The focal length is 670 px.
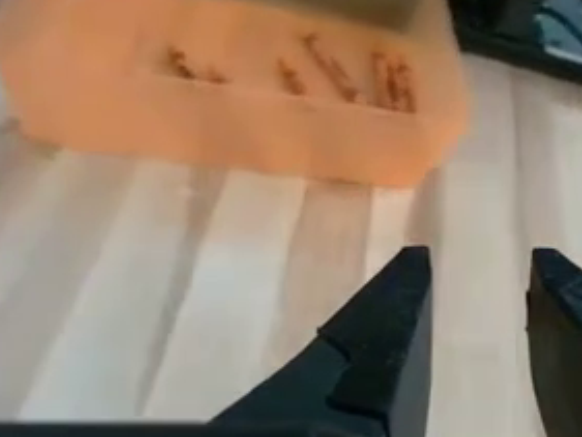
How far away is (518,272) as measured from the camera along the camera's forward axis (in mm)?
393

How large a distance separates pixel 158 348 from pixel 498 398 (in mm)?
168

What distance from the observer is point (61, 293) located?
0.345 m

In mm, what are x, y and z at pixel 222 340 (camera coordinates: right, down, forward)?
(-30, 58, 340)

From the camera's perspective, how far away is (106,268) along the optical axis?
356mm

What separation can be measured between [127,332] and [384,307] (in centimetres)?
27.1

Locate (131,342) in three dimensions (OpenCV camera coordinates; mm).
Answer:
(-70, 56, 334)

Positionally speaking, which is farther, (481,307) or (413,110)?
(413,110)

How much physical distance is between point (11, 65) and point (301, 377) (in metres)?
0.335

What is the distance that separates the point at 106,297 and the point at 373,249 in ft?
0.460

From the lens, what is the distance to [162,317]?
34.4 centimetres

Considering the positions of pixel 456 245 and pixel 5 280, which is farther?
pixel 456 245

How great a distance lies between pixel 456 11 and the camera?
0.533 meters

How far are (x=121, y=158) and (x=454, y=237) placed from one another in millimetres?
197

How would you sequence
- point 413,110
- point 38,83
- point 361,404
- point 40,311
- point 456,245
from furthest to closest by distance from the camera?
point 413,110
point 456,245
point 38,83
point 40,311
point 361,404

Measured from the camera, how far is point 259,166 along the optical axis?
40.6 cm

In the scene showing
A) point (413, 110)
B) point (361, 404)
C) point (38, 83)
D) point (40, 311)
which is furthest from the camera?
point (413, 110)

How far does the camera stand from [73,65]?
358 millimetres

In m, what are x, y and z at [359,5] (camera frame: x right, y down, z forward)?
(0.052, -0.162, 0.504)

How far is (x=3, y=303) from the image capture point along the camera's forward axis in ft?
1.108

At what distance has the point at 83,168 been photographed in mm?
394

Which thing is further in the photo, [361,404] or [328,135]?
[328,135]

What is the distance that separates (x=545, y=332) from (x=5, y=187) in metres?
0.339
